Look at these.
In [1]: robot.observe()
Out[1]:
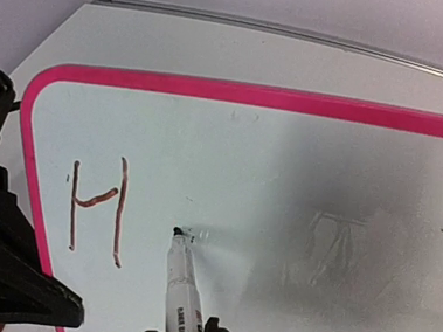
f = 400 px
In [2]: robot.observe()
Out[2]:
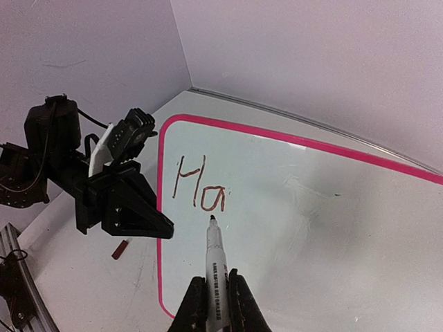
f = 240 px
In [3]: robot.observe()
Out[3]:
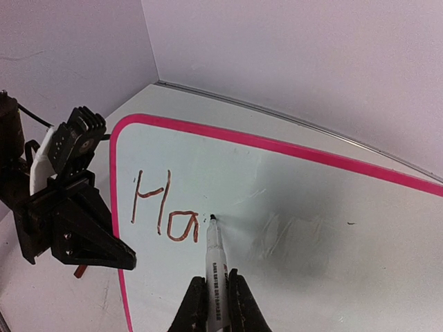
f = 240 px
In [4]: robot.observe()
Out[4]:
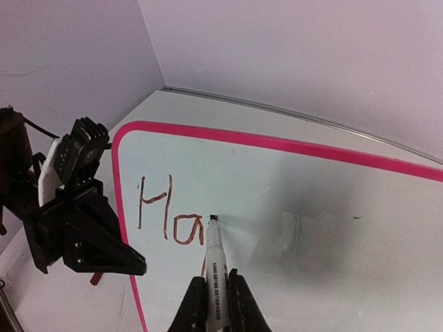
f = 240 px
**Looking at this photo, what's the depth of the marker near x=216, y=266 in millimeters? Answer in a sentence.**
The depth of the marker near x=216, y=266 is 95 millimeters.

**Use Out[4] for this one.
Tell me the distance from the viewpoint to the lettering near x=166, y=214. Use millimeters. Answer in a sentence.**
The z-distance from the camera to the lettering near x=166, y=214 is 162 millimeters.

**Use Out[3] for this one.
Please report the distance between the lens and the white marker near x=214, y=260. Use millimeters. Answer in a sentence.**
The white marker near x=214, y=260 has a depth from the camera of 100 millimeters.

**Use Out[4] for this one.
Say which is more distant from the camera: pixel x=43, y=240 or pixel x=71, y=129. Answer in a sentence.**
Of pixel x=43, y=240 and pixel x=71, y=129, the one sitting further away is pixel x=71, y=129.

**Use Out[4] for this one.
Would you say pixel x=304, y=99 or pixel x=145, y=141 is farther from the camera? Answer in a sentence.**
Between pixel x=145, y=141 and pixel x=304, y=99, the one that lies farther from the camera is pixel x=304, y=99.

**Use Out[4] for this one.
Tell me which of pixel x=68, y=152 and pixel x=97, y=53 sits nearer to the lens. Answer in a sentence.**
Between pixel x=97, y=53 and pixel x=68, y=152, the nearer to the camera turns out to be pixel x=68, y=152.

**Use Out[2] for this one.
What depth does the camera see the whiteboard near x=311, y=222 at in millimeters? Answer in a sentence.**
Measured from the camera, the whiteboard near x=311, y=222 is 176 millimeters away.

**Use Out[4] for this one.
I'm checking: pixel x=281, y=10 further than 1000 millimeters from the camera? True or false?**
false

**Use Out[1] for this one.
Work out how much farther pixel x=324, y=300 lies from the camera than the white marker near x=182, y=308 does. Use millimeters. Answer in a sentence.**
Relative to the camera, pixel x=324, y=300 is deeper than the white marker near x=182, y=308 by 40 millimeters.

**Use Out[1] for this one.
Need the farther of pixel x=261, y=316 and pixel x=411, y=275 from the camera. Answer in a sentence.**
Of the two, pixel x=261, y=316 and pixel x=411, y=275, the farther is pixel x=261, y=316.

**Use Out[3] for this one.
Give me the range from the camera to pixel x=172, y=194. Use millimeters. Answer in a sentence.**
The distance between the camera and pixel x=172, y=194 comes out to 153 millimeters.

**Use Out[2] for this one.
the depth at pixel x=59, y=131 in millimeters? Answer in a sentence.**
Pixel x=59, y=131 is at a depth of 234 millimeters.

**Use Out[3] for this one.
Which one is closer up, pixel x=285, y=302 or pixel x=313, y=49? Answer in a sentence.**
Between pixel x=313, y=49 and pixel x=285, y=302, the nearer to the camera turns out to be pixel x=285, y=302.

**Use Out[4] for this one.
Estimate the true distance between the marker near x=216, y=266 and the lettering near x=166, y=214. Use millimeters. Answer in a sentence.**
The actual distance between the marker near x=216, y=266 and the lettering near x=166, y=214 is close to 75 millimeters.

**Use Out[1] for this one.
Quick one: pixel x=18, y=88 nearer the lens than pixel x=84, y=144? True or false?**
false

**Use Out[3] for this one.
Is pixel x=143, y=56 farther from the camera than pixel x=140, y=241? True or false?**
true

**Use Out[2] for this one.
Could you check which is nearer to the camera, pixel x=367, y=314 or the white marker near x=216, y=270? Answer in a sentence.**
Between the white marker near x=216, y=270 and pixel x=367, y=314, the nearer to the camera turns out to be the white marker near x=216, y=270.

